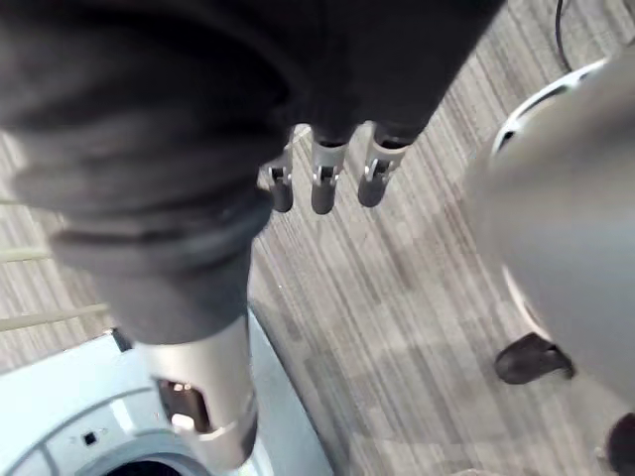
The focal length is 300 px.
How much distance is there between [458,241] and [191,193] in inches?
23.03

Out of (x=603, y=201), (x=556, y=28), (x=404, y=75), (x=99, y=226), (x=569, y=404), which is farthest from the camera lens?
(x=569, y=404)

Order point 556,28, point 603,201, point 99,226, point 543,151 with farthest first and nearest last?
1. point 556,28
2. point 543,151
3. point 603,201
4. point 99,226

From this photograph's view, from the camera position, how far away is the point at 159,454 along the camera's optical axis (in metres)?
0.436

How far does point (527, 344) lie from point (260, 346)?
0.518 metres

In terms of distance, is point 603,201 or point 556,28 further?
point 556,28

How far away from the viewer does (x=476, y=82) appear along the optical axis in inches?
19.73

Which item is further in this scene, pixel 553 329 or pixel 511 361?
pixel 511 361

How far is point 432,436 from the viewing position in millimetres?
634

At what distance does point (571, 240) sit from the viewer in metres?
0.147

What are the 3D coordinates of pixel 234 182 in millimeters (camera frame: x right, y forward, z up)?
(-13, 53, 12)

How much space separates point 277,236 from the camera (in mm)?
711

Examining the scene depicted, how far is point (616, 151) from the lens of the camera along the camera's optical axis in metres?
0.130

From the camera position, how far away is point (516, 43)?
47.1cm

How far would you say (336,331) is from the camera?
688mm

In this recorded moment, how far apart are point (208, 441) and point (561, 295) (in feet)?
0.624

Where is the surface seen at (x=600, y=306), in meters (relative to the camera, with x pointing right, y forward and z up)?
(0.144, 0.147, -0.028)

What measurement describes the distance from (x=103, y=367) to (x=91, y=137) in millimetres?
506

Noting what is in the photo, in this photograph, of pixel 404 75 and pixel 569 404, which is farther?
pixel 569 404

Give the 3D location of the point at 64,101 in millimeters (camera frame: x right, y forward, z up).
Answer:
(-30, 37, 18)

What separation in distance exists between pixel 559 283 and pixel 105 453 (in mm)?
519

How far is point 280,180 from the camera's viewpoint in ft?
0.504

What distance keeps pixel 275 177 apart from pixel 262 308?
649 mm
